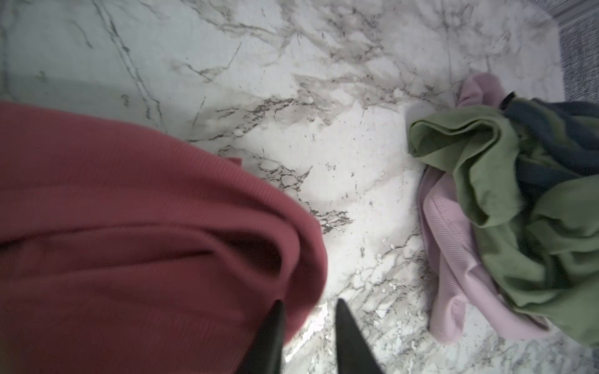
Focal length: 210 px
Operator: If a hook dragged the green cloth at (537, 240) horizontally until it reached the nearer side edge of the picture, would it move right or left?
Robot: right
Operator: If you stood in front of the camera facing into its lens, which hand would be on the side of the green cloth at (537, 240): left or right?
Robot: left
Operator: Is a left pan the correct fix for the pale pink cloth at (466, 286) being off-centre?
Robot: no
